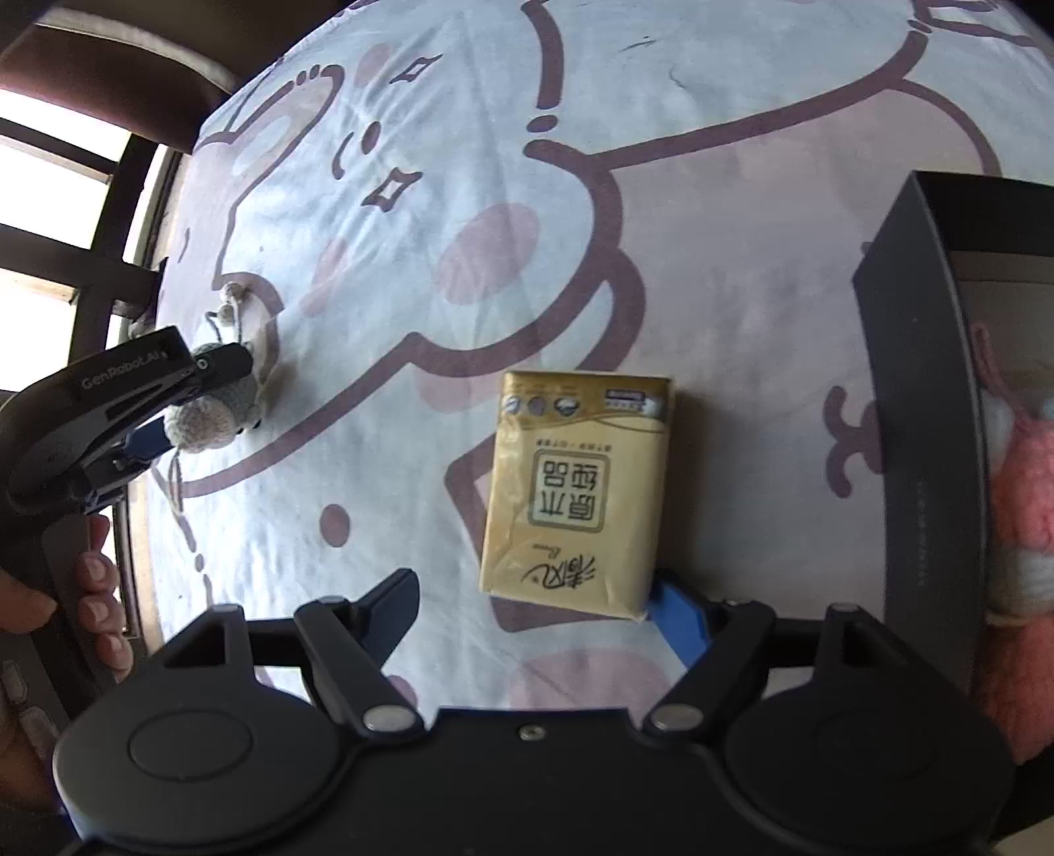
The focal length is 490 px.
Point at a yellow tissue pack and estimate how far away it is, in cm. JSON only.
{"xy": [580, 444], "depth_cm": 12.2}
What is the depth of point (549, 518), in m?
0.123
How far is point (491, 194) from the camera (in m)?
0.190
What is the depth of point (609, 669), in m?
0.158
